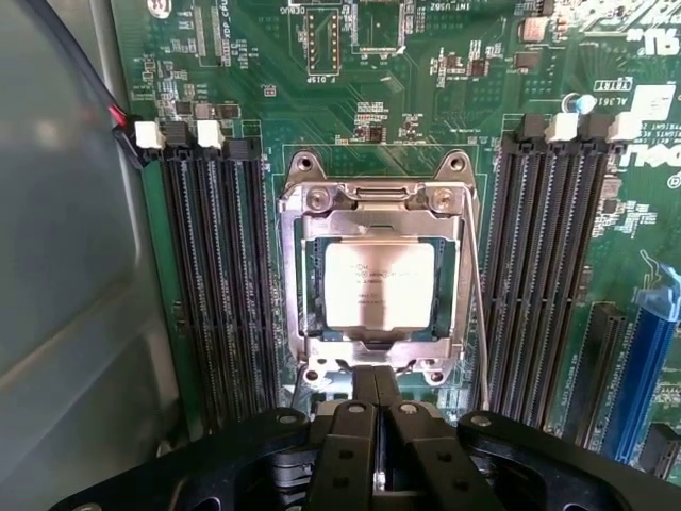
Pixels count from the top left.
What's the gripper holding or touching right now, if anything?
I can't see anything held in the black jaws, and whether they're touching anything isn't clear from this angle.
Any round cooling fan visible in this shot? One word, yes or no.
No
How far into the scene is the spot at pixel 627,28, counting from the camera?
Around 137 mm.
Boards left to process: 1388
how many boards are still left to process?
1388 boards
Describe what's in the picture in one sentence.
A black gripper reaches in from the bottom of the frame toward a processor in a metal frame on a green circuit board, with long dark slots on both sides and a grey metal panel at left.
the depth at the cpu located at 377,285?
Around 164 mm.
